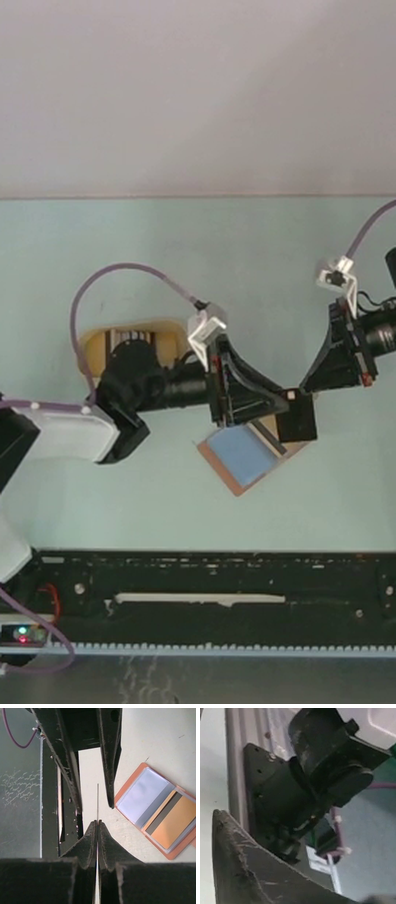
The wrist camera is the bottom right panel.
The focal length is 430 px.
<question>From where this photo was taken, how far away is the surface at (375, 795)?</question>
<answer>~72.0 centimetres</answer>
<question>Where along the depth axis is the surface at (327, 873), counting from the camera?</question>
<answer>~50.9 centimetres</answer>
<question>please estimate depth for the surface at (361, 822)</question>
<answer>~63.5 centimetres</answer>
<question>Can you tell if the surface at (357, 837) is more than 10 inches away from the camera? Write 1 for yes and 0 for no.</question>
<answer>1</answer>
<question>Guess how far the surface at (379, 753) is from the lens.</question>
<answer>~41.3 centimetres</answer>
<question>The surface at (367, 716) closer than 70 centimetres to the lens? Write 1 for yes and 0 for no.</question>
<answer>1</answer>
